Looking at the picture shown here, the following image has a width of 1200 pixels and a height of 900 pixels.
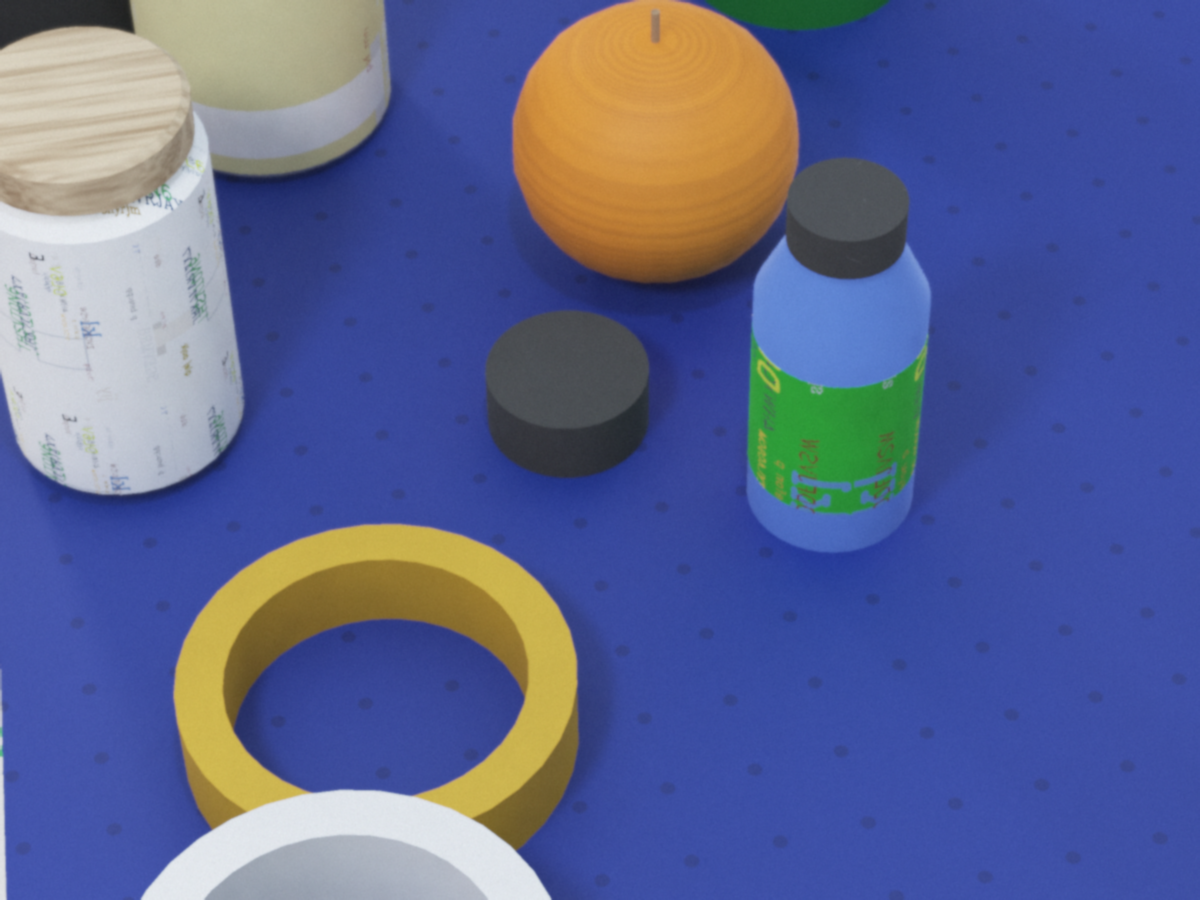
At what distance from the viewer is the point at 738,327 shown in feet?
2.89

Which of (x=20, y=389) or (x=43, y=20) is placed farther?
(x=43, y=20)

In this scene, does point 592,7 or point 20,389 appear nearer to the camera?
point 20,389

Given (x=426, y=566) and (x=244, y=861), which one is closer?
(x=244, y=861)

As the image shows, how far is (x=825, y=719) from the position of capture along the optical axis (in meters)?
0.79

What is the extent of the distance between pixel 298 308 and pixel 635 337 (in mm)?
104

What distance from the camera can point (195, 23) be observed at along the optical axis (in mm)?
880

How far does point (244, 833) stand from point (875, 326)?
0.20 m

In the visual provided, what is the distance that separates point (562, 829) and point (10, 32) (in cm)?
32.5

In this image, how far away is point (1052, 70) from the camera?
954 millimetres

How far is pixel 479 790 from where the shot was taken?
2.441ft

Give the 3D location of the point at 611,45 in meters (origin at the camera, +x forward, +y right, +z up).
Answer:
(0.852, 0.003, 0.111)

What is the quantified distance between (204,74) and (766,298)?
0.678ft

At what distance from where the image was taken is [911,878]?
0.75 m

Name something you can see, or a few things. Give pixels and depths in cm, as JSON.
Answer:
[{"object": "jar", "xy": [111, 265], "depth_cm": 77.2}]

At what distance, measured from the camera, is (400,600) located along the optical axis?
2.642 feet

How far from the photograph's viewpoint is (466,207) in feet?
3.01

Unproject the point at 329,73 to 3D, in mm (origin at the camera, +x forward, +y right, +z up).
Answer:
(900, -79, 109)
